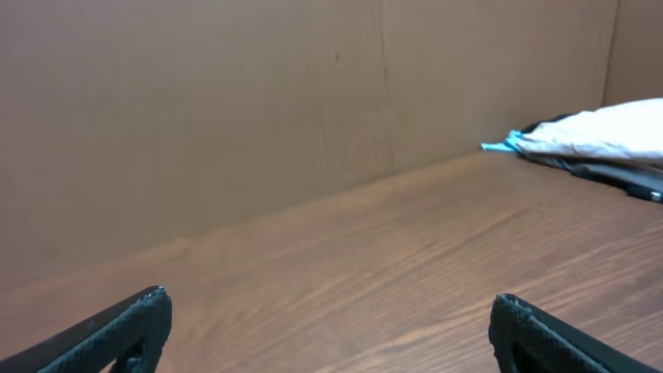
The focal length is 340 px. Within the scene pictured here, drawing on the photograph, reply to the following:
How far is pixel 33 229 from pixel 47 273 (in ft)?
0.265

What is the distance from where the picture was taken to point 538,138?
665 mm

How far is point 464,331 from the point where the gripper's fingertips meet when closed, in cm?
28.9

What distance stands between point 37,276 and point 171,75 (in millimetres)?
397

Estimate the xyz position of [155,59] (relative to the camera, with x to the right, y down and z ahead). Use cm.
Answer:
(-26.4, -19.1, 49.7)

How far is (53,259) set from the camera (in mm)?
545

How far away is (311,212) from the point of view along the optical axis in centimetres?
62.2

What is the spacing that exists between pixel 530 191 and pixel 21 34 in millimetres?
784

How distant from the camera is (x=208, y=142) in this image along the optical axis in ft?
1.859

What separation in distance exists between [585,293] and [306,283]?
31.3 centimetres

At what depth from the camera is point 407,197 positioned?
618mm

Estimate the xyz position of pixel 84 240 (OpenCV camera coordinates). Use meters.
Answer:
(-0.411, 0.088, 0.551)

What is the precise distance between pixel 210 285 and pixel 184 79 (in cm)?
31.5

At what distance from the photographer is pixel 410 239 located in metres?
0.491

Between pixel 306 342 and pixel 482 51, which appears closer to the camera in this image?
pixel 306 342

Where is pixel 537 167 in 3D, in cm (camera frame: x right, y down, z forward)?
(40.0, -4.0, 65.6)

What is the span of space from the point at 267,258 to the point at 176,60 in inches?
12.99

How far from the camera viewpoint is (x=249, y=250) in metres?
0.530

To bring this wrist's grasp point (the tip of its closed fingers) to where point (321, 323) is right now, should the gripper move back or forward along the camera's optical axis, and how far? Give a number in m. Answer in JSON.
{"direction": "forward", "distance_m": 0.272}

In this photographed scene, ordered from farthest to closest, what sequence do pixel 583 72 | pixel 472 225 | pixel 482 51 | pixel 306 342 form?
pixel 583 72
pixel 482 51
pixel 472 225
pixel 306 342

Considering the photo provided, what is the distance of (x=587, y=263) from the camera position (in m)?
0.389

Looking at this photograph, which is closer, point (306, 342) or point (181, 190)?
point (306, 342)

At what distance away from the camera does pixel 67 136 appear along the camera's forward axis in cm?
49.2

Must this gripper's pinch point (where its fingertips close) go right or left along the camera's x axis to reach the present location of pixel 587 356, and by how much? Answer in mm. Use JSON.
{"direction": "right", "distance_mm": 48}

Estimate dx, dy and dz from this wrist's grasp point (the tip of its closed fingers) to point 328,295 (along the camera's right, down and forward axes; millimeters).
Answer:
(-4, 97, 311)

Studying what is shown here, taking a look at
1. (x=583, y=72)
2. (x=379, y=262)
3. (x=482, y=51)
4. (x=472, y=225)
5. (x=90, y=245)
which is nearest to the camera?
(x=379, y=262)
